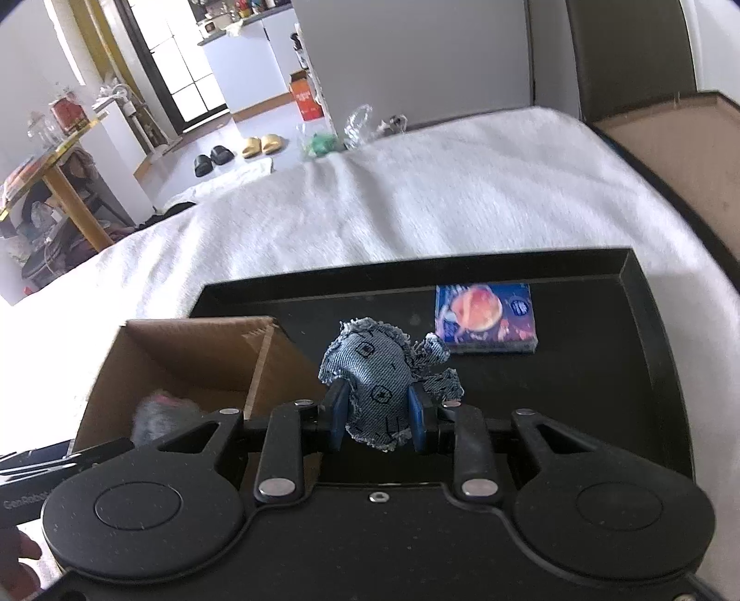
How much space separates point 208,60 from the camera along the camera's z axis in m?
1.73

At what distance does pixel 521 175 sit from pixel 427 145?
0.14 meters

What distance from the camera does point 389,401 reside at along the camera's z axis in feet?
0.40

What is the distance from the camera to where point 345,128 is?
3.964ft

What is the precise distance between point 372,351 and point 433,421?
42 millimetres

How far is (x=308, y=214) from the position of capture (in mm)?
406

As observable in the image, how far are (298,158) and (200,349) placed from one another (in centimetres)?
144.1

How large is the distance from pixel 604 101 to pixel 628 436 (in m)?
0.53

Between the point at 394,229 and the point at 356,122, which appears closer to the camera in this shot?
the point at 394,229

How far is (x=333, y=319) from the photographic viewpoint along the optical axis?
11.25 inches

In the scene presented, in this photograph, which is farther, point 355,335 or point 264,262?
point 264,262

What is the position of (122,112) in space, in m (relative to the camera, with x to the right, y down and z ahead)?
(-2.067, -1.542, 1.867)

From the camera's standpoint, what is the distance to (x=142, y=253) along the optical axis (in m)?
0.47

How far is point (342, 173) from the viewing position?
43.5 cm

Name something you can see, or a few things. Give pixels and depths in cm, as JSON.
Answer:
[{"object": "black tray", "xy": [647, 324], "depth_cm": 19.4}, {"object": "frayed blue denim stuffed toy", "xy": [370, 370], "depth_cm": 12.3}]

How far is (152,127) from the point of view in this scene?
2221 millimetres

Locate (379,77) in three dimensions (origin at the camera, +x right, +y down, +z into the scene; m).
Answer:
(0.002, -0.870, 1.119)
